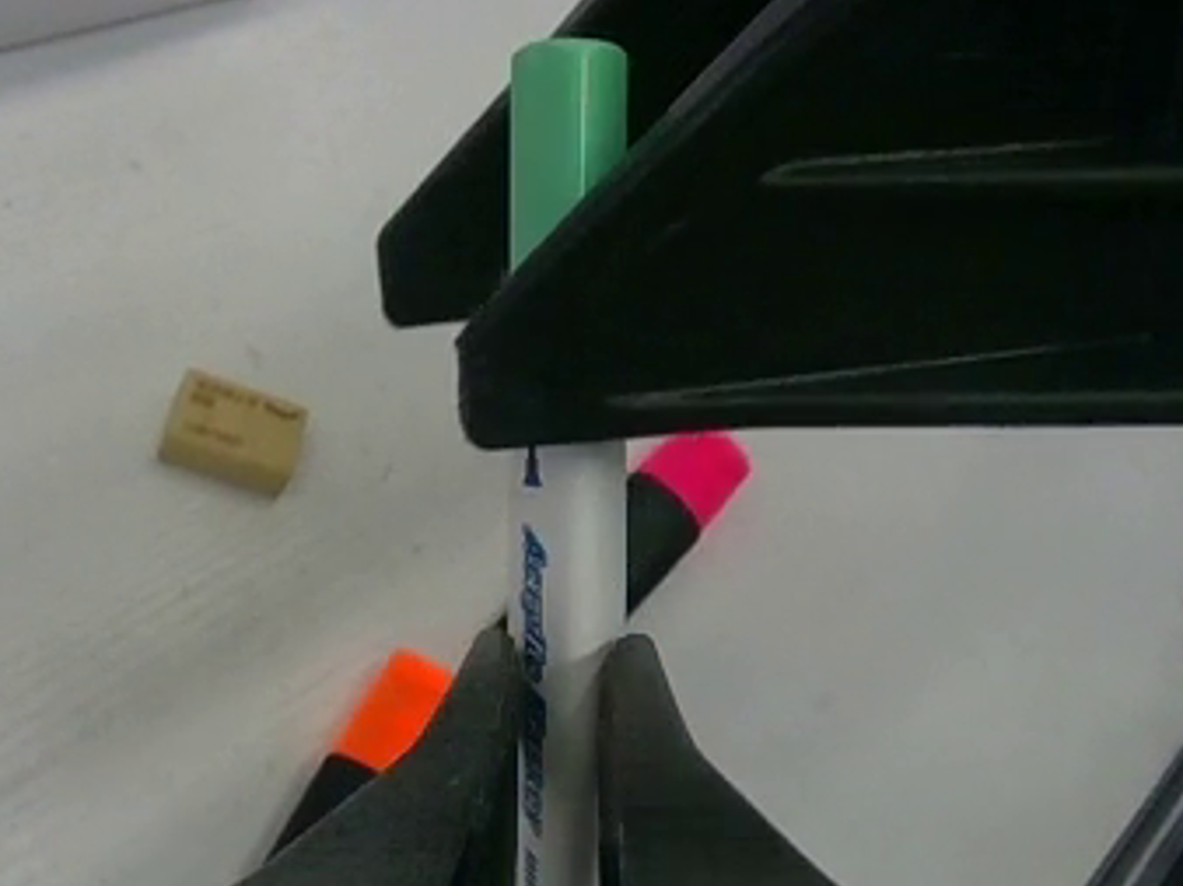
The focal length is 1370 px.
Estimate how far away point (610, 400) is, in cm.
13.3
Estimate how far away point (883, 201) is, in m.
0.130
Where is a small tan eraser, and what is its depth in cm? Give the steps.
Location: (236, 432)
Edge pixels: (169, 413), (298, 456)
Span in the image = sqrt((298 - 169)^2 + (456 - 413)^2) = 136 px
Actual span ≈ 3.3 cm
Distance from the camera = focal length * actual span / span in the image = 1370 * 3.3 / 136 = 33.2 cm
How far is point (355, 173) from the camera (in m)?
0.411
